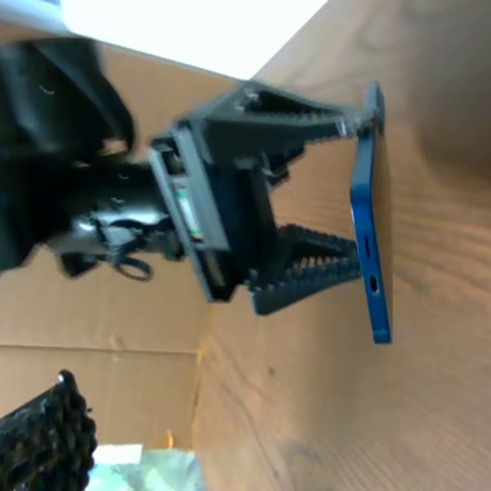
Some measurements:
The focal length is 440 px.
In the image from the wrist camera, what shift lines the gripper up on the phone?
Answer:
Right by 1.2 inches / up by 1.0 inches
